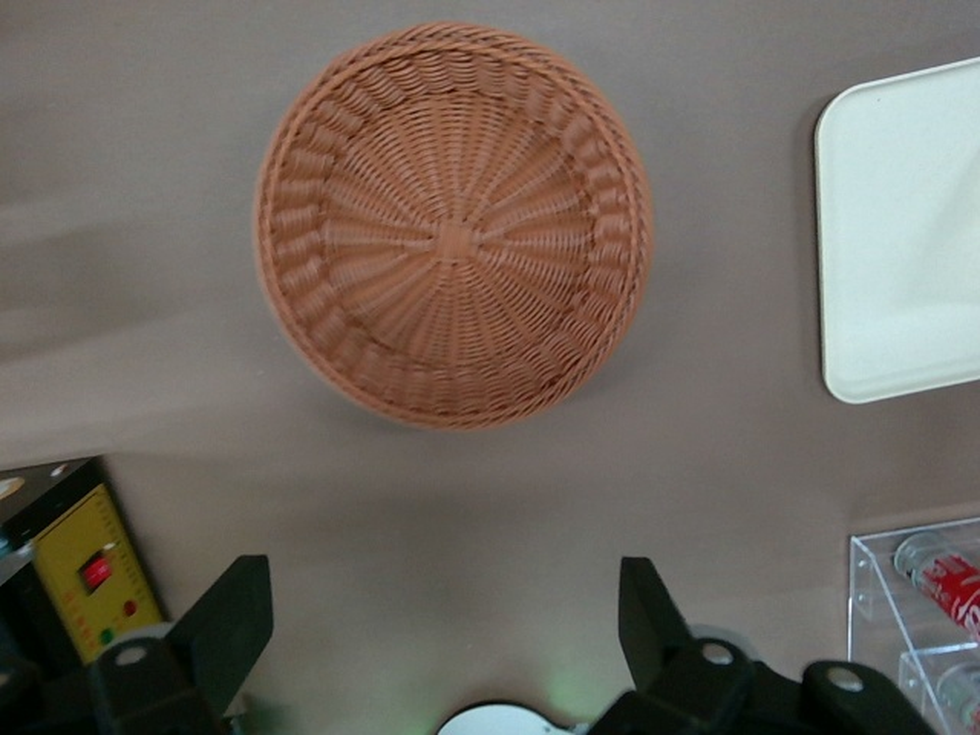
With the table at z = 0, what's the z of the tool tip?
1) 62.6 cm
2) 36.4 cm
2) 36.4 cm
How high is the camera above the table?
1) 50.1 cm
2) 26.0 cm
1) 50.1 cm
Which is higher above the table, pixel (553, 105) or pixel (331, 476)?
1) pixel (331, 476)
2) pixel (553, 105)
2) pixel (553, 105)
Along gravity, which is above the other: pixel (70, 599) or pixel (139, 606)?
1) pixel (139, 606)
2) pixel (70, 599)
2) pixel (70, 599)
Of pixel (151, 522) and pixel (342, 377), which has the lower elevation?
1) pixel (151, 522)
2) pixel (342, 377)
1) pixel (151, 522)
